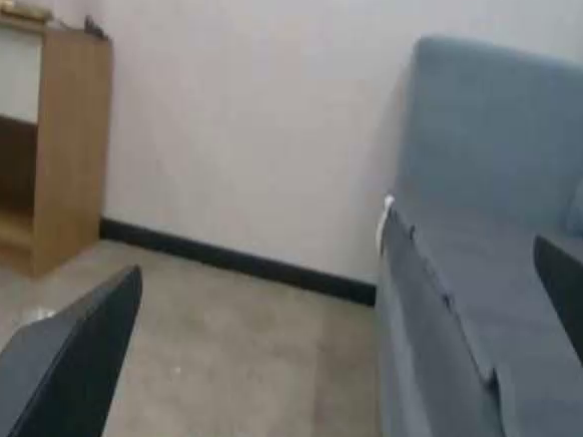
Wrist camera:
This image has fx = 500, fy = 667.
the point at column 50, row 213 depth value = 119.4 cm
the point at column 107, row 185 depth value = 145.9 cm
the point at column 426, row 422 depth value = 46.8 cm
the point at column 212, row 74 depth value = 138.1 cm
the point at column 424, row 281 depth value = 58.2 cm
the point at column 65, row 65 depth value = 116.8 cm
